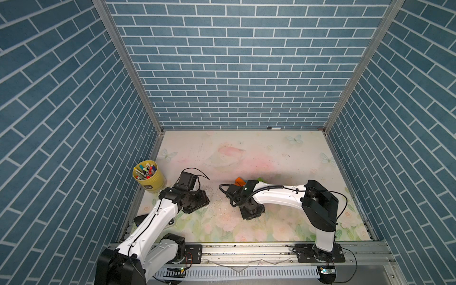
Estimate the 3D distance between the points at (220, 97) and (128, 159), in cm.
61.2
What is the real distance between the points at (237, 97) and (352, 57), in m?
0.629
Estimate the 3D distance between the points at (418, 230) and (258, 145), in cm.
79.4
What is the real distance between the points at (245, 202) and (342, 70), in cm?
87.8
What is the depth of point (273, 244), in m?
0.788
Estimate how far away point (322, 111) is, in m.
1.165
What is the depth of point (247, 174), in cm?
101.2
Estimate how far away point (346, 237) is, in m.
0.802
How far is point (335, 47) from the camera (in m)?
0.854
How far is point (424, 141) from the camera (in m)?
0.621
